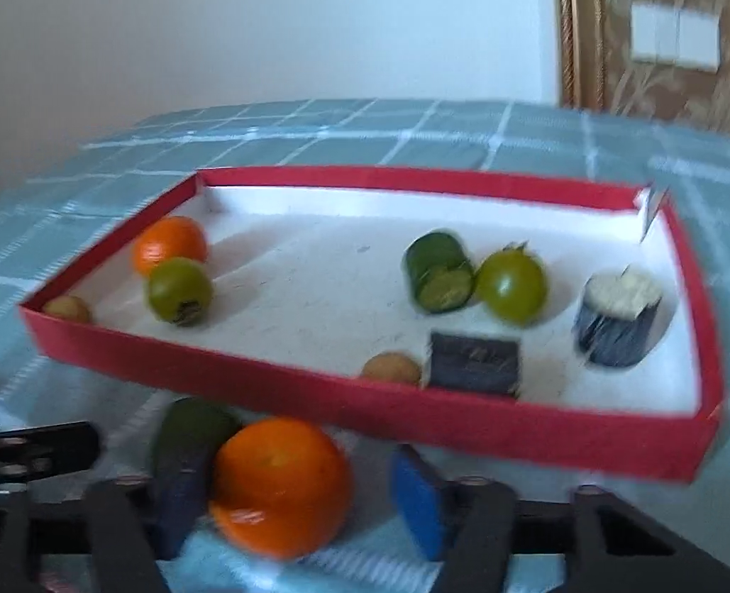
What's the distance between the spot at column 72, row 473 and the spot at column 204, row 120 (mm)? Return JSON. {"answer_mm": 606}
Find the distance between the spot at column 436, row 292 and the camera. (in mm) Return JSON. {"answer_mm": 243}
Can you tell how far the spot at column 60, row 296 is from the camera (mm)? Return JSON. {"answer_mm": 262}
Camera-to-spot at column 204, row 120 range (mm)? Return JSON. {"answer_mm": 686}
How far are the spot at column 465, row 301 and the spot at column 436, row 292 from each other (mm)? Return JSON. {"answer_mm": 18}
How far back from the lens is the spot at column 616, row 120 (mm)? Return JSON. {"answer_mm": 543}
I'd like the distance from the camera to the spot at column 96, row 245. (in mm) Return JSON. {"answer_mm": 286}
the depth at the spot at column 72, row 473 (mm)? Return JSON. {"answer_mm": 180}
